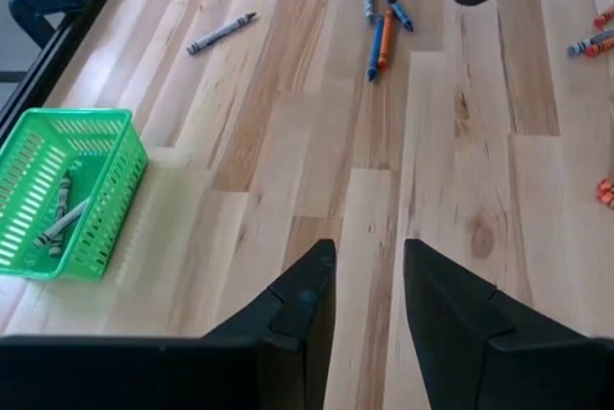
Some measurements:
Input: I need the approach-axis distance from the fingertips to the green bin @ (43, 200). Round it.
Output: Roughly 25 cm.
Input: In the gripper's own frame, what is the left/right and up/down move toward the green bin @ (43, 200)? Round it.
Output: Move the gripper 29 cm left and 8 cm down.
